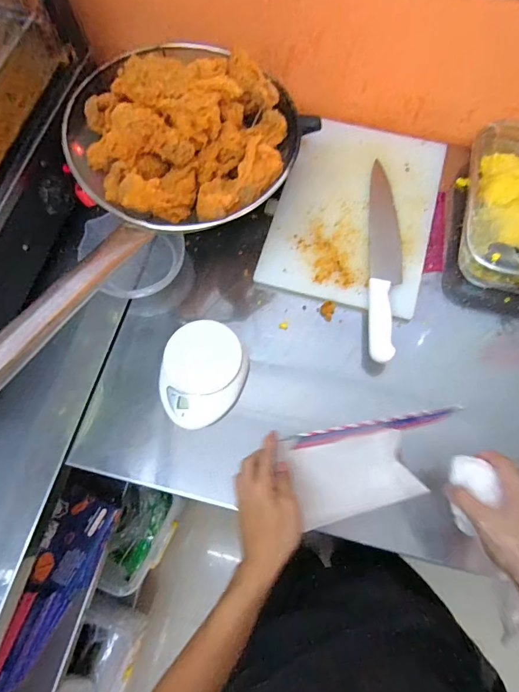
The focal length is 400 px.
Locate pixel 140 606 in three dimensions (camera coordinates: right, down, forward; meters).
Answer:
(-0.334, 0.739, 1.112)

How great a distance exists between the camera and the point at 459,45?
61.6 cm

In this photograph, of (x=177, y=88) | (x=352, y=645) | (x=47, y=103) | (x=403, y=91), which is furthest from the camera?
(x=403, y=91)

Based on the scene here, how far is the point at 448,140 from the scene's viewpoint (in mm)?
722

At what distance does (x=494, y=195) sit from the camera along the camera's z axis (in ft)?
2.141

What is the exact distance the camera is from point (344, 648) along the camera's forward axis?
0.417m

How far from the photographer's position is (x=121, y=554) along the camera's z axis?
101.5 centimetres

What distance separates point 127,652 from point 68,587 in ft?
0.836

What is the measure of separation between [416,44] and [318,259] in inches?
13.65

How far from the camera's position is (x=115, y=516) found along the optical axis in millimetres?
815

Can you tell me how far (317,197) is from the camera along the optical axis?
684 millimetres

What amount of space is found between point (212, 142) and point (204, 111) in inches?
1.48

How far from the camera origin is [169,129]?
20.68 inches

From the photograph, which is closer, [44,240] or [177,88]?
[177,88]

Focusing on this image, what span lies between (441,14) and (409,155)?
0.592 feet

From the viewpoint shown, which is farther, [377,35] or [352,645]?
[377,35]

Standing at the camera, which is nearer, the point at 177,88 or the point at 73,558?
the point at 177,88

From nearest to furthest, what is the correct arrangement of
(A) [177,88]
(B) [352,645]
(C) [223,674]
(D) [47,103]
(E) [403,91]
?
(C) [223,674], (B) [352,645], (A) [177,88], (D) [47,103], (E) [403,91]

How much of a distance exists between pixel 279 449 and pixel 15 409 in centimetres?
48.0

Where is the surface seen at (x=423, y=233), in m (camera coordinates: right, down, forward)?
(0.263, -0.178, 0.647)

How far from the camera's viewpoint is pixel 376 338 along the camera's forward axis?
1.879ft

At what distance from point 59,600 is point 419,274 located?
903mm

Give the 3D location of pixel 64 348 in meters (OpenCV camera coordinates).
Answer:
(-0.356, 0.007, 0.766)
